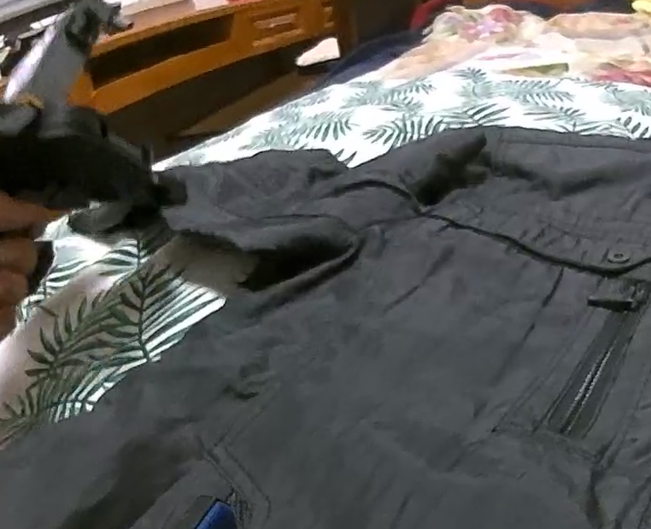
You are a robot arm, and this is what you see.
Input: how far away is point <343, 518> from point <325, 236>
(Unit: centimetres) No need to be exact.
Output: about 18 cm
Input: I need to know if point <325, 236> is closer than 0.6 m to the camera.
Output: yes
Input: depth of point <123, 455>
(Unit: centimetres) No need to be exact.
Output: about 18 cm
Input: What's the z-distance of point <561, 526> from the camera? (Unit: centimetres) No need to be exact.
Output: about 12 cm
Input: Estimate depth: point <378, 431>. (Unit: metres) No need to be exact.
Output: about 0.18 m
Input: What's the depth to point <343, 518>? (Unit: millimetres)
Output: about 148 mm
